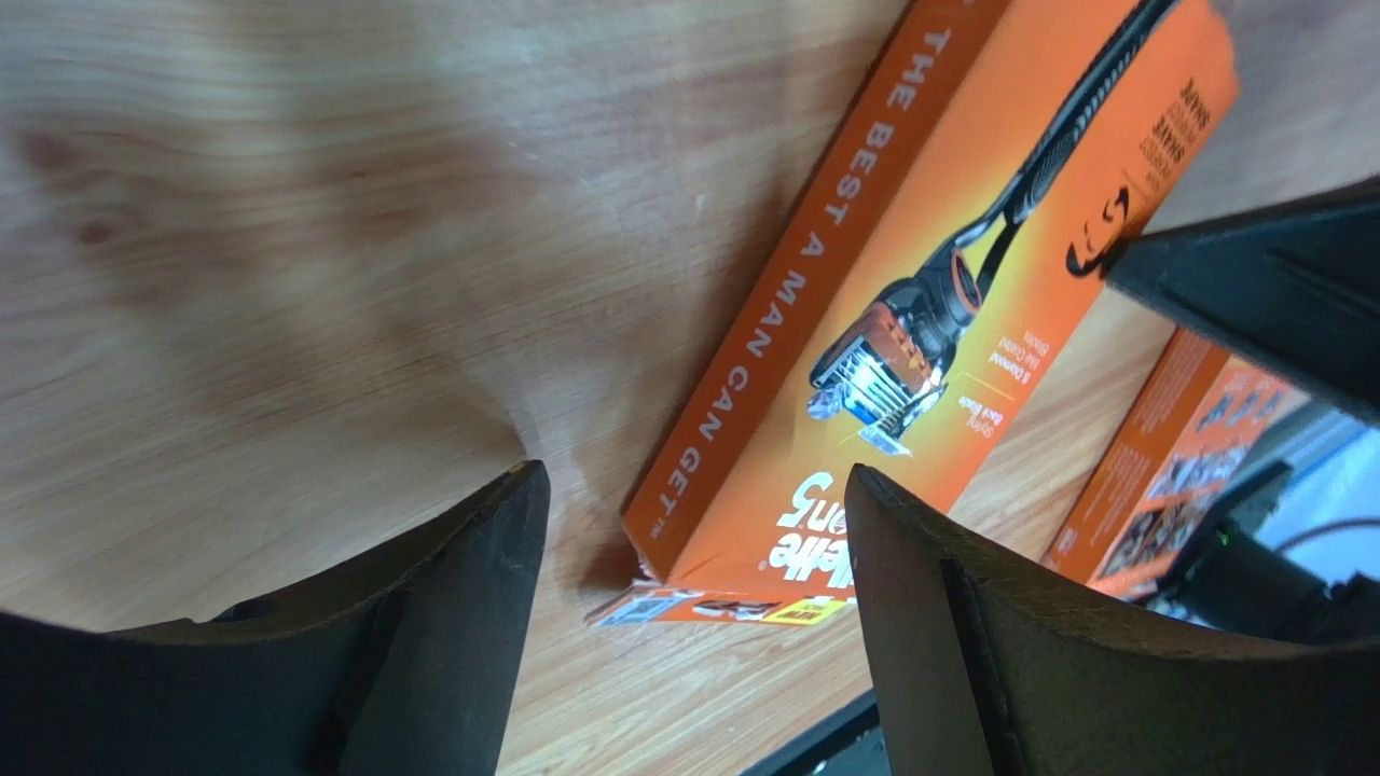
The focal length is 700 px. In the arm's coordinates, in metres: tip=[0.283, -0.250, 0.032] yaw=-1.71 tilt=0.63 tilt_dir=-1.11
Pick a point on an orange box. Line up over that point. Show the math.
Orange box: at (1037, 111)
Spot straight below the gripper: (642, 425)
Gap right in the picture ≈ 0.085 m
Gap up in the picture ≈ 0.069 m
Picture right, in the arm's axes = (cos(yaw), sin(yaw)) = (cos(-1.71), sin(-1.71)) = (-0.139, -0.990)
Picture up, in the arm's axes = (-sin(yaw), cos(yaw)) = (0.990, -0.139)
Move = gap right × picture right + gap up × picture up = 0.085 × (-0.139, -0.990) + 0.069 × (0.990, -0.139) = (0.056, -0.094) m
New position = tip + move = (0.283, -0.250) + (0.056, -0.094) = (0.339, -0.344) m
Length of the move = √(0.056² + (-0.094)²) = 0.109 m
Lined up before the move (within 0.02 m)? 0.109 ≥ 0.02, so no
